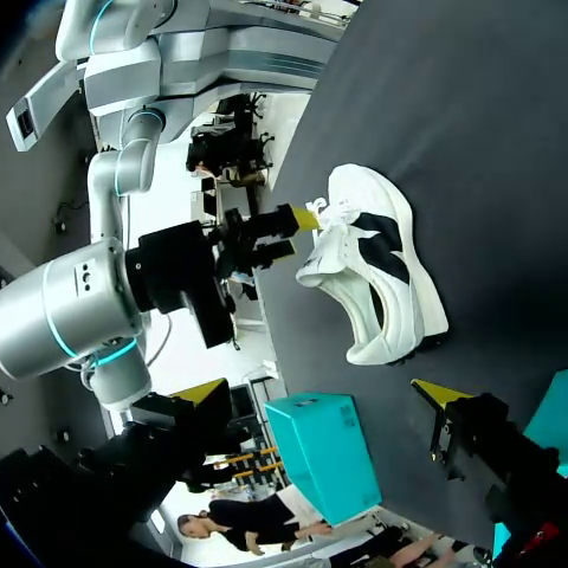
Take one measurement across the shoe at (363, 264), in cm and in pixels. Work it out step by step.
Actual size ~ 14.2 cm
Endpoints: (304, 284), (413, 248)
Size in the image = sqrt((413 - 304)**2 + (284 - 248)**2) = 115 px
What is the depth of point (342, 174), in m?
0.340
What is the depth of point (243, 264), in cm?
24.7
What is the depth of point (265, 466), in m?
2.180
